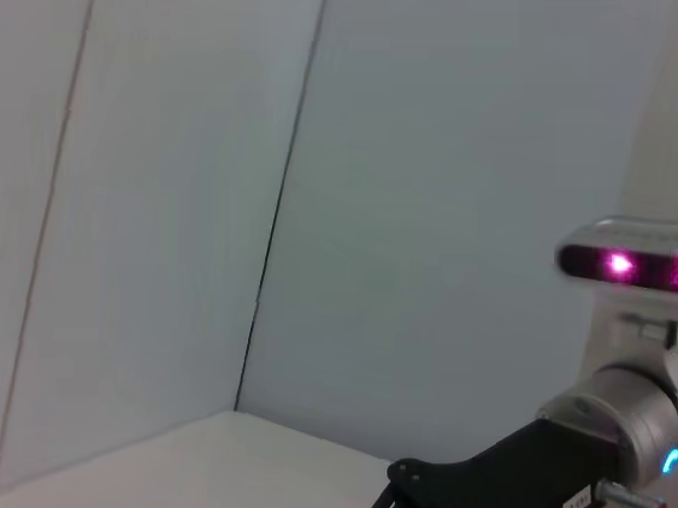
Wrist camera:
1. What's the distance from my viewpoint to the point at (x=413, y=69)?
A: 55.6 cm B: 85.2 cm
B
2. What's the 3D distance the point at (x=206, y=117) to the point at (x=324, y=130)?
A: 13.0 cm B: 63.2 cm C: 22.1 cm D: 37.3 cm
C
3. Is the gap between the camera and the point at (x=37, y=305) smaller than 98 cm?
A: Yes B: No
A
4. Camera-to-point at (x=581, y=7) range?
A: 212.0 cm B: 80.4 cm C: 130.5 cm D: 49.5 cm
B
